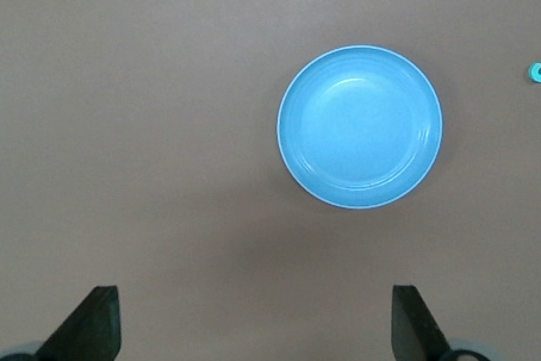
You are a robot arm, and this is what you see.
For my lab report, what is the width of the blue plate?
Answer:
7.7 inches, roughly.
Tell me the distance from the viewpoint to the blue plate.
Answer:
Around 22.4 inches.
